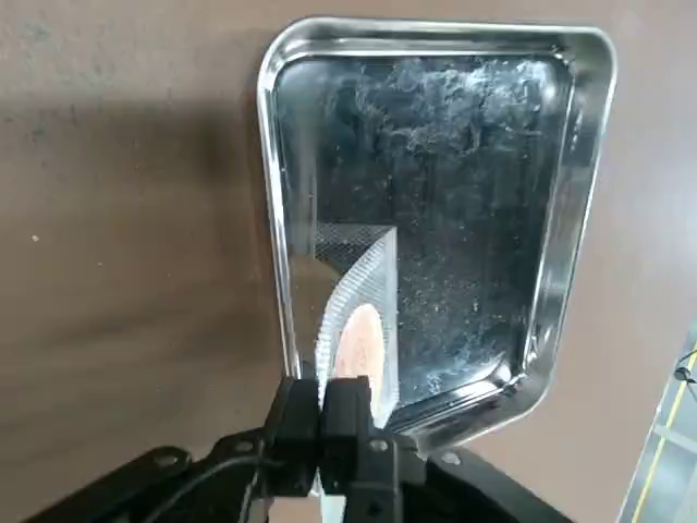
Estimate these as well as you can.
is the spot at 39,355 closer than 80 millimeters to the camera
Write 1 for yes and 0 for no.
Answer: 0
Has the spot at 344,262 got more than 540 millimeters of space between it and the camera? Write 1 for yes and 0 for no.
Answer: 0
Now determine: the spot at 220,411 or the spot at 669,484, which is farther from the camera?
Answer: spot at 669,484
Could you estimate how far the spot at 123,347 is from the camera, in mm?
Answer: 196
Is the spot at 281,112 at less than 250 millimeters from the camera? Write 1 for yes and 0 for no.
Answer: 1
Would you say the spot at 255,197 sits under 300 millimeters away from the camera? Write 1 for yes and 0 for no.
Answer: 1
